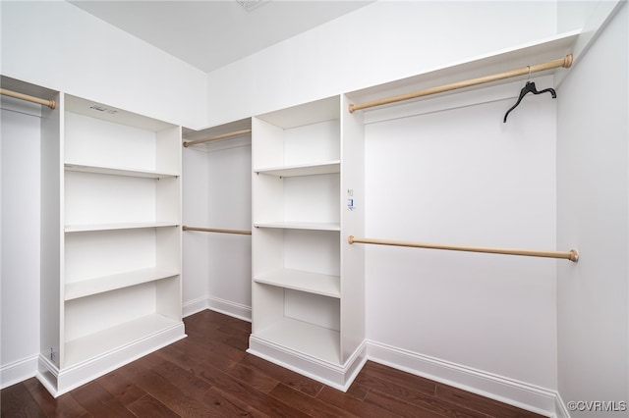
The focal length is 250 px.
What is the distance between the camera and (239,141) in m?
2.74

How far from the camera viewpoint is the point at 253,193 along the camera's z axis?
210 centimetres

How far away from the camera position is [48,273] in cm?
177

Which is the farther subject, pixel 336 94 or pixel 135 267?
pixel 135 267

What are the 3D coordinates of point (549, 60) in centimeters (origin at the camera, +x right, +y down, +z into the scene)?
(124, -78, 134)

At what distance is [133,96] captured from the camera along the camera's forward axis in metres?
2.38

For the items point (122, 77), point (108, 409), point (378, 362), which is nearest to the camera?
point (108, 409)

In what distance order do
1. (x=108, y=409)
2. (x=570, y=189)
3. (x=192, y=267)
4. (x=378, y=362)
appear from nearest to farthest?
(x=570, y=189) → (x=108, y=409) → (x=378, y=362) → (x=192, y=267)

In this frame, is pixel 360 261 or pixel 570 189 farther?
pixel 360 261

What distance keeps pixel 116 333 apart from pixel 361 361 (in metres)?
2.03

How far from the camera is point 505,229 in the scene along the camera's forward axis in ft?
5.07

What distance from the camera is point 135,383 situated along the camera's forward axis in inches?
68.2

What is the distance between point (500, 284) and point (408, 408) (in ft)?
3.06

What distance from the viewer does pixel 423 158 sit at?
1.79 metres

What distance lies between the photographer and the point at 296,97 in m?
2.37

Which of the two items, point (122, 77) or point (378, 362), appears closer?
point (378, 362)

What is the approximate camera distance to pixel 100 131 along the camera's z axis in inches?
85.6

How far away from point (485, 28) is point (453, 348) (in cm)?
208

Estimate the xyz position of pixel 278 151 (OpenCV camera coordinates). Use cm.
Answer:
(-33, -53, 236)

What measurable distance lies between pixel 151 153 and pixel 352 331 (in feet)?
8.06

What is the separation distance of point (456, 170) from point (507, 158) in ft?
0.90

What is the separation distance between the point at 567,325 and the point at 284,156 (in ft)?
7.32

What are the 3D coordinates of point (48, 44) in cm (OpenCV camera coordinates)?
(-198, -123, 190)
